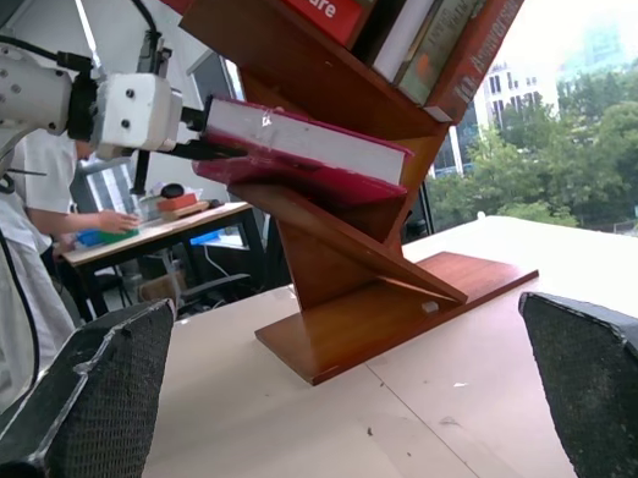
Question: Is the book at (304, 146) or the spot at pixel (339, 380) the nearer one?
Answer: The book at (304, 146)

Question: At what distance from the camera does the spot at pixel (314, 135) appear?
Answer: 36.6 cm

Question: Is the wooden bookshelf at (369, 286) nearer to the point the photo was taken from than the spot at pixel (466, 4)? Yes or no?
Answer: No

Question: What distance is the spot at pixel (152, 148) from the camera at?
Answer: 32.8 cm

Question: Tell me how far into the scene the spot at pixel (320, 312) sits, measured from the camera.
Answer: 57.4 cm

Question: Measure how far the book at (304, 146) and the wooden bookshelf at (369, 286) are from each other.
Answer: 28.5 cm

